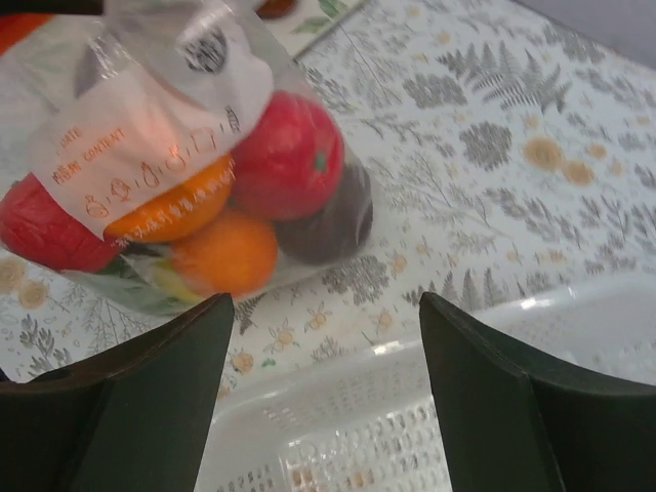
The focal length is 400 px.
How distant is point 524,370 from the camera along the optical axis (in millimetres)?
77

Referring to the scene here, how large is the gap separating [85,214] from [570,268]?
0.399 m

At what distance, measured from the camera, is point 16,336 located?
1.257 feet

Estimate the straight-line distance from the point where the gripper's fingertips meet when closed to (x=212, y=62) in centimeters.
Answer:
11.9

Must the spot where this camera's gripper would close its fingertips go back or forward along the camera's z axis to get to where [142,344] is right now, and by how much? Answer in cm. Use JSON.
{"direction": "back", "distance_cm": 5.6}

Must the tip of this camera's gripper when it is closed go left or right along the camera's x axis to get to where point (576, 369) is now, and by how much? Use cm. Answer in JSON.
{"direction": "right", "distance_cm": 5.0}

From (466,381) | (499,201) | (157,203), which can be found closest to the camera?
(466,381)

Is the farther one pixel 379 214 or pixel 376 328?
pixel 379 214

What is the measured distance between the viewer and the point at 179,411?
99mm

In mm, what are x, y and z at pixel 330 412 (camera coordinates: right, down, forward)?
(2, 139, 345)

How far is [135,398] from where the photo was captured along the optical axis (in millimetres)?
77

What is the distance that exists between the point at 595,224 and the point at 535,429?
408 millimetres

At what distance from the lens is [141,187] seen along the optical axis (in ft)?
0.614

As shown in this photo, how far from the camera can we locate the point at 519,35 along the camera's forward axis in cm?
49.2

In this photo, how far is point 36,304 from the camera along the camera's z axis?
0.394m

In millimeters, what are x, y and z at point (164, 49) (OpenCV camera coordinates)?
(-72, -88, 175)

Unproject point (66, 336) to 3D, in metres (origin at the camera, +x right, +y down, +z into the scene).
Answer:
(-0.251, 0.082, 0.381)

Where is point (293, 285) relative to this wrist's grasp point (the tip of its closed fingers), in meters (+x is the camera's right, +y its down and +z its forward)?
(-0.032, 0.015, 0.240)

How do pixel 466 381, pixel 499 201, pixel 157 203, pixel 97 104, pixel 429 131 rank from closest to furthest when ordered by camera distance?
pixel 466 381, pixel 97 104, pixel 157 203, pixel 499 201, pixel 429 131

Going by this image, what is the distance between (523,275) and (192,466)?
35.5 cm

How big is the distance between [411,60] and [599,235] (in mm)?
286

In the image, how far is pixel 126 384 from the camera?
0.074 metres

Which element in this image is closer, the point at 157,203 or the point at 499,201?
the point at 157,203

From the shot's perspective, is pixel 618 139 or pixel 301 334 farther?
pixel 618 139

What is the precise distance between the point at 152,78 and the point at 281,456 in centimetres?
29.8

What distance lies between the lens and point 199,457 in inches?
4.51

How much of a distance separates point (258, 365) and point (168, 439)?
0.280m
